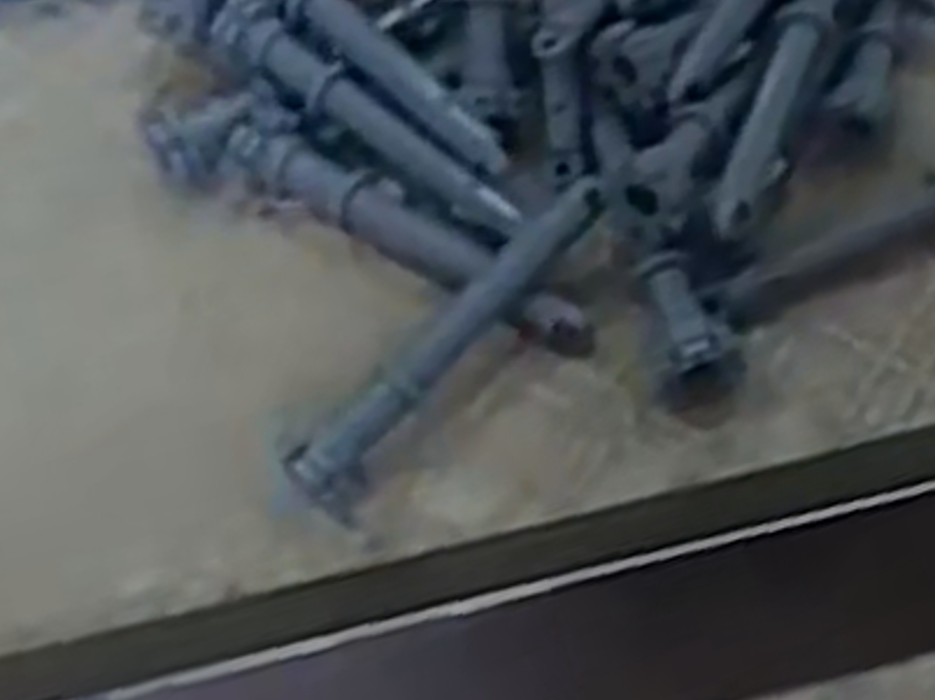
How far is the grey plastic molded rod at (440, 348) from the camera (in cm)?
37.7
